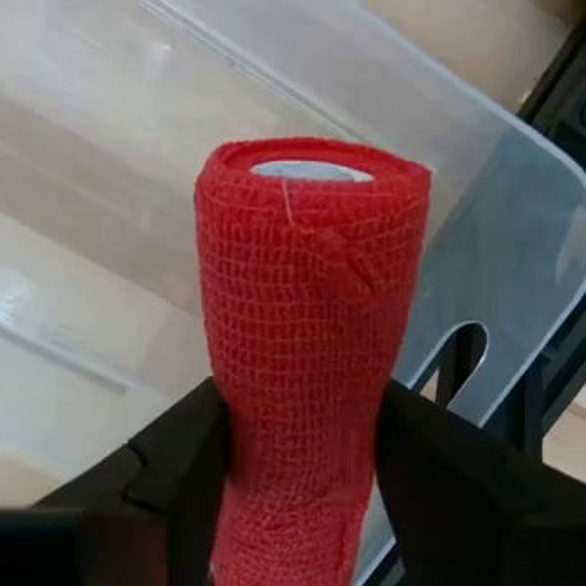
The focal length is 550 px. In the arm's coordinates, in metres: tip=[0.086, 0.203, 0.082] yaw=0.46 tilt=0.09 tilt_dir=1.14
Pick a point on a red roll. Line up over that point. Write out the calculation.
Red roll: at (309, 303)
Spot straight below the gripper: (301, 399)
Gap right in the picture: about -0.003 m
Gap up in the picture: about 0.027 m
Picture right, in the arm's axes = (cos(yaw), sin(yaw)) = (cos(0.46), sin(0.46)) = (0.896, 0.444)
Picture up, in the arm's axes = (-sin(yaw), cos(yaw)) = (-0.444, 0.896)
Move = gap right * picture right + gap up * picture up = -0.003 * (0.896, 0.444) + 0.027 * (-0.444, 0.896) = (-0.015, 0.023) m
Goal = tip + move = (0.086, 0.203) + (-0.015, 0.023) = (0.071, 0.226) m
Distance to move = sqrt((-0.015)^2 + 0.023^2) = 0.027 m
Lined up before moving (within 0.02 m)? 0.027 >= 0.02, so no
